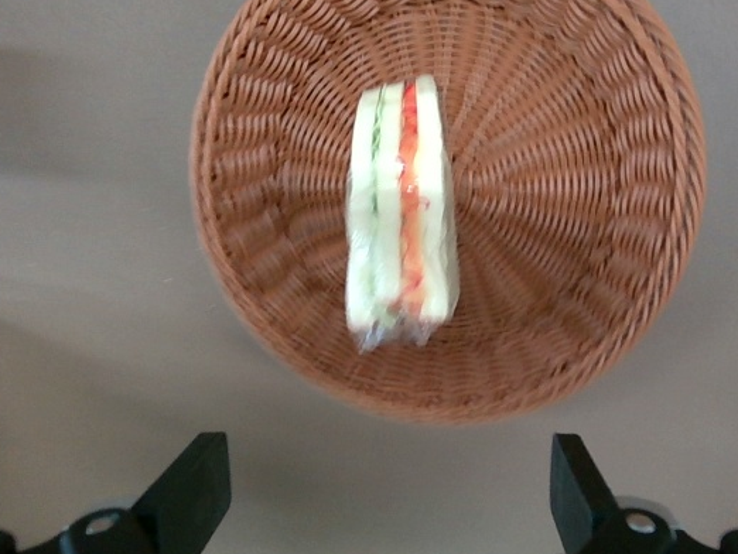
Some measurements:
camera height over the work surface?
Around 36 cm.
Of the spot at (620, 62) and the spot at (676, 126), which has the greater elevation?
The spot at (676, 126).
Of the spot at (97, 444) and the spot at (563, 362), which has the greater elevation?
The spot at (563, 362).
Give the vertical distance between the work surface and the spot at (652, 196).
Around 3 cm.
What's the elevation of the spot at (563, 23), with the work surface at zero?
Around 2 cm.
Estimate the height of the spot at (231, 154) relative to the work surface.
Around 4 cm.
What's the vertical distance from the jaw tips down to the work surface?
Around 22 cm.
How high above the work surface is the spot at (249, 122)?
Around 3 cm.
